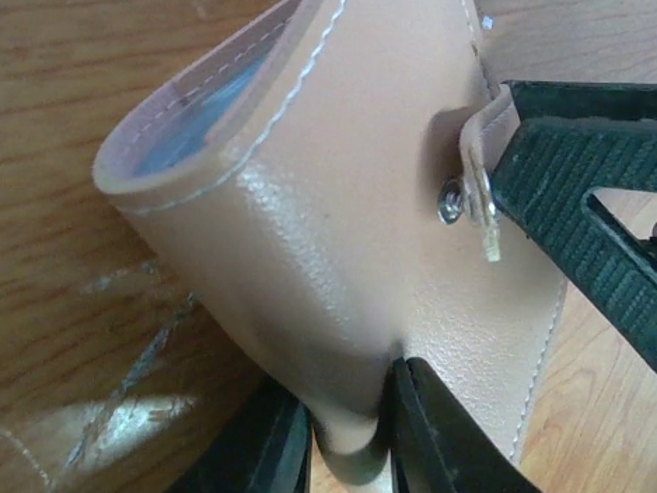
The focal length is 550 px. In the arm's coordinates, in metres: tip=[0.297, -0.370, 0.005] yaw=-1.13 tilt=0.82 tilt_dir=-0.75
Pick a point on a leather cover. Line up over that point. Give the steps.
Leather cover: at (285, 198)
Where the gripper would land: (346, 392)
Offset right in the image ≈ -0.020 m
Offset up in the image ≈ 0.037 m
Image right, in the arm's axes = (cos(yaw), sin(yaw)) = (cos(-1.13), sin(-1.13)) = (0.427, -0.904)
Image up, in the arm's axes = (-sin(yaw), cos(yaw)) = (0.904, 0.427)
Move = offset right × image right + offset up × image up = -0.020 × (0.427, -0.904) + 0.037 × (0.904, 0.427) = (0.025, 0.034) m
Target = tip + move = (0.297, -0.370) + (0.025, 0.034) = (0.322, -0.336) m
Length of the move = √(0.025² + 0.034²) = 0.042 m
Lined up already (within 0.02 m)? 0.042 ≥ 0.02, so no
